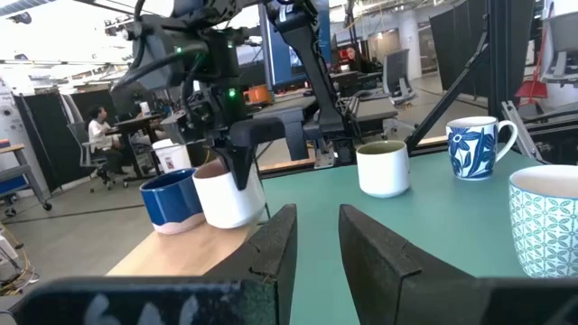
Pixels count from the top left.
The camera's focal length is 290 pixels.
Project the centers of the blue mug located at (169, 190) and the white mug located at (382, 156) onto the image's horizontal axis. Which end of the resulting interval, left or right, comes from the blue mug located at (169, 190)? Left.
If I'm facing the camera, should I look to my right or left of the blue-rimmed mug located at (472, 131) to find the blue mug located at (169, 190)? Right.
In a frame centered on the blue-rimmed mug located at (472, 131) with image x pointing right, is the x coordinate of the white mug located at (382, 156) negative or positive? Negative.
